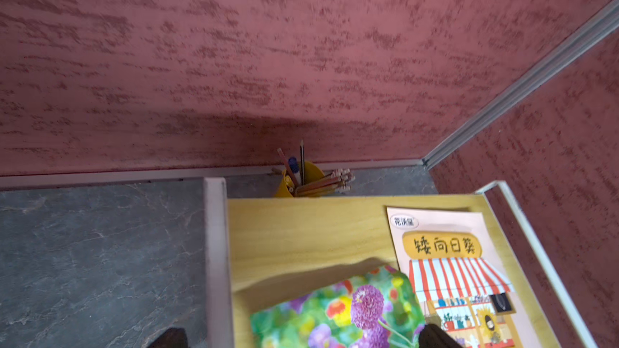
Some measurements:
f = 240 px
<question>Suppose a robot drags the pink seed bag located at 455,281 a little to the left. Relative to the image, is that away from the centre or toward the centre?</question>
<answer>toward the centre</answer>
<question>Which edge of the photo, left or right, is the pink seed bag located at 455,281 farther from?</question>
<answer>left</answer>
